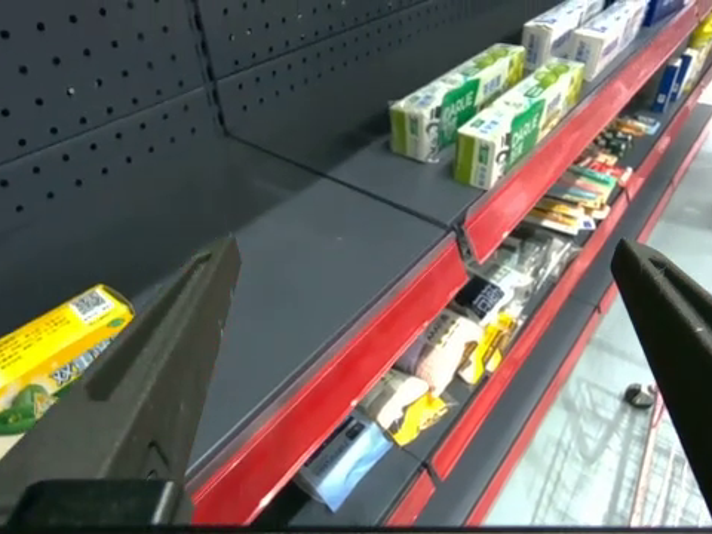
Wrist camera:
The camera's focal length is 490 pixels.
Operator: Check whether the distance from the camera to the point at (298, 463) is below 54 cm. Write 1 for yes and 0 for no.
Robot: 1
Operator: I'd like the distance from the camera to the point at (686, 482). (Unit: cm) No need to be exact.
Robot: 109 cm.
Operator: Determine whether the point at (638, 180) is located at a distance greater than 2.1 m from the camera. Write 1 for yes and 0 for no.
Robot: 0
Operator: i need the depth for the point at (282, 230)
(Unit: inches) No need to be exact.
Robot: 16 in.
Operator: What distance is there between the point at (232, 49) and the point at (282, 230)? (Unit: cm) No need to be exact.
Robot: 25 cm.
